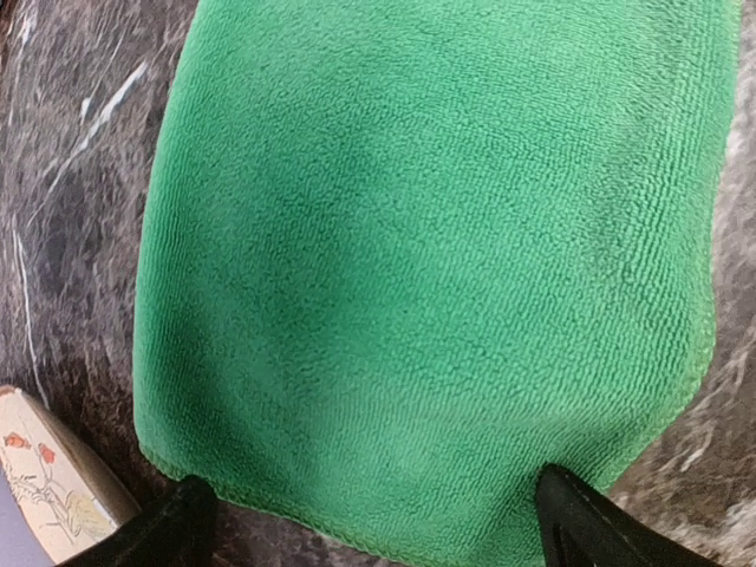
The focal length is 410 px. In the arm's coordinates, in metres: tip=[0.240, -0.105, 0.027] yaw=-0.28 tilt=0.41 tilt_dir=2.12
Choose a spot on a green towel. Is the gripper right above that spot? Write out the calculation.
Green towel: pixel (423, 284)
Where the gripper would land: (392, 471)
Error right in the image ≈ 0.009 m
Error up in the image ≈ 0.052 m
Image right, in the arm's axes = (cos(yaw), sin(yaw)) = (cos(-0.28), sin(-0.28)) = (0.961, -0.276)
Image up, in the arm's axes = (-sin(yaw), cos(yaw)) = (0.276, 0.961)
Move = error right × image right + error up × image up = 0.009 × (0.961, -0.276) + 0.052 × (0.276, 0.961) = (0.023, 0.047) m
Goal = tip + move = (0.240, -0.105) + (0.023, 0.047) = (0.263, -0.058) m
Distance to move = √(0.023² + 0.047²) = 0.052 m
Lined up (within 0.02 m)? 0.052 ≥ 0.02, so no
